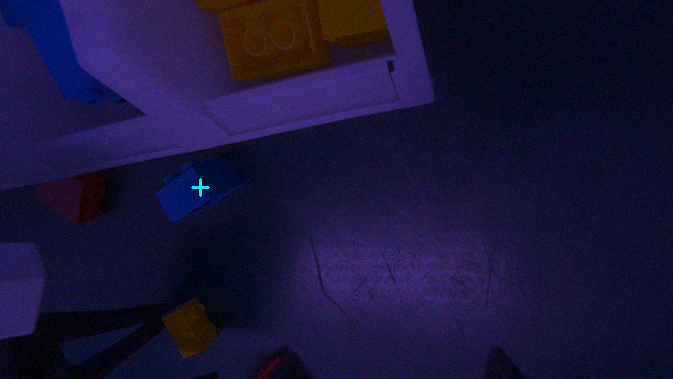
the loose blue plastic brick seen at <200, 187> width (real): 1.0 inches
